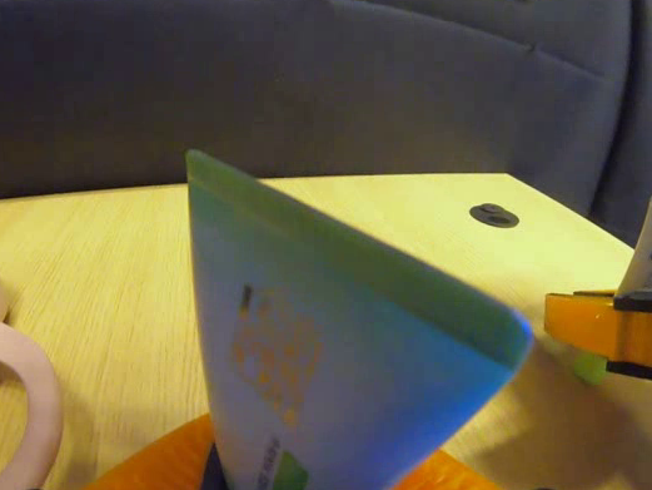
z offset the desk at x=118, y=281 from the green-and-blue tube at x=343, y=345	8.3 inches
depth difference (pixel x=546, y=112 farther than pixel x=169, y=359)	11.5 inches
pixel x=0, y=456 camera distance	4.6 inches
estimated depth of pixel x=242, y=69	13.8 inches
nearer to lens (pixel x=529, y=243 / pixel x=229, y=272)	pixel x=229, y=272
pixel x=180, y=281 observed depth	10.8 inches
